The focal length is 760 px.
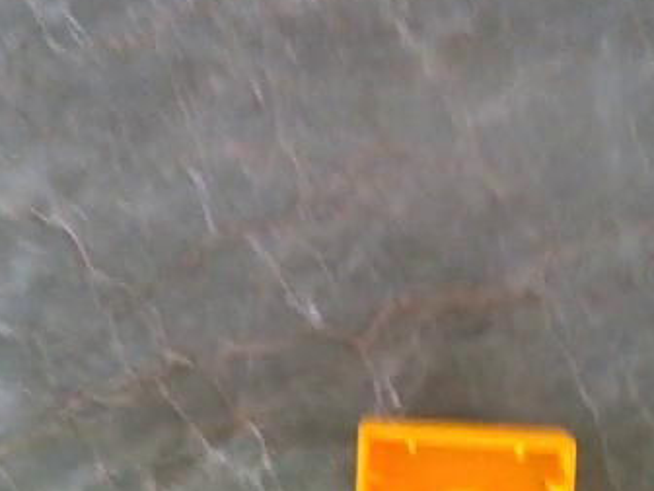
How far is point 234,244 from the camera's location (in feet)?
0.431

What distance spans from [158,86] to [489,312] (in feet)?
0.227

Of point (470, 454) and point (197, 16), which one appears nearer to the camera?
point (470, 454)

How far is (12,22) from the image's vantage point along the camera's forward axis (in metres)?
0.138

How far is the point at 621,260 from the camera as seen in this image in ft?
0.408

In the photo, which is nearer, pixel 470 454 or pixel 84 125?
pixel 470 454

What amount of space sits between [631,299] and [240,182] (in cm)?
6.8

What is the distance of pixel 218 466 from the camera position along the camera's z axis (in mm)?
129

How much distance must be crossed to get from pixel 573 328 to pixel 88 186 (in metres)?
0.087

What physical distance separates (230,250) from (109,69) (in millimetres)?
39

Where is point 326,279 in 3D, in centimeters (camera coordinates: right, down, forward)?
(0.0, 0.6, 12.9)

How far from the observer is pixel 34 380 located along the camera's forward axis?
0.134m

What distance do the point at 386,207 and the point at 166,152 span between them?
0.040 m

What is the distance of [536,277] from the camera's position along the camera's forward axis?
126mm

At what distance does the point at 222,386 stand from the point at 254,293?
0.017 m

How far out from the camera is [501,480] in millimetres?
112

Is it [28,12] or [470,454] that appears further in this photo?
[28,12]

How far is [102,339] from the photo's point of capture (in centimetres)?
13.3

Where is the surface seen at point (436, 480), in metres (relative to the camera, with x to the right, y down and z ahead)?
(0.016, 0.035, 0.114)

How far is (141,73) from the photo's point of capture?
0.442 feet

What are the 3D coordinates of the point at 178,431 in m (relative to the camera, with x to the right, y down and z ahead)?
(-0.026, 0.032, 0.130)
